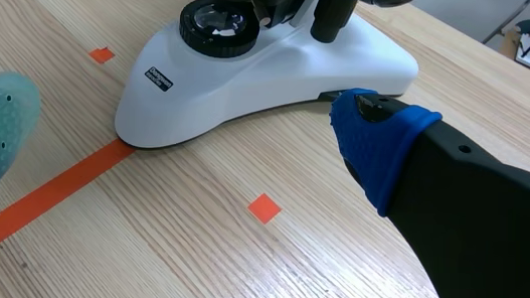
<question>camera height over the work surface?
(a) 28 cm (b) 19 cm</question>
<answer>a</answer>
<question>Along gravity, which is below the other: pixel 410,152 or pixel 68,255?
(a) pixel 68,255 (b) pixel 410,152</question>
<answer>a</answer>
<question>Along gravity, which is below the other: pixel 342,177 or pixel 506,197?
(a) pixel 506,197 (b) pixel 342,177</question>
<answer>b</answer>
